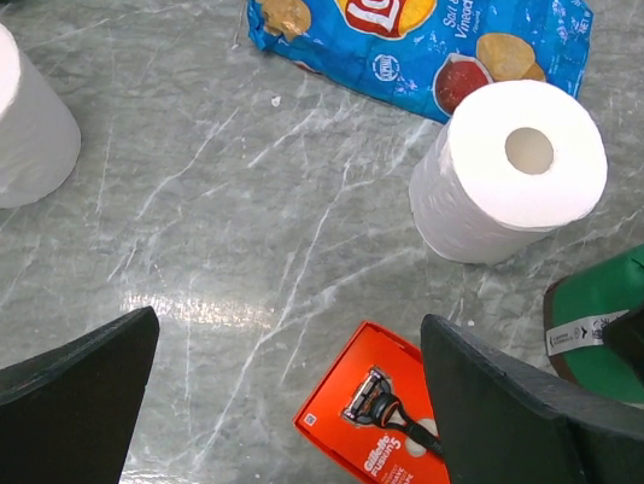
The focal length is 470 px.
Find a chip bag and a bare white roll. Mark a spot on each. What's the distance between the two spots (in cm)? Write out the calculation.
Chip bag: at (416, 41), depth ≈ 40.8 cm
Bare white roll: at (0, 136), depth ≈ 30.8 cm
Gap across the image ≈ 31.8 cm
Depth gap = 40.8 − 30.8 = 10.0 cm
Distance = √(gap across the image² + depth gap²) = √(31.8² + 10.0²) = 33.3 cm
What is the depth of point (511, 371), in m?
0.097
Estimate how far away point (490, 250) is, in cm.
35.9
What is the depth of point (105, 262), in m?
0.383
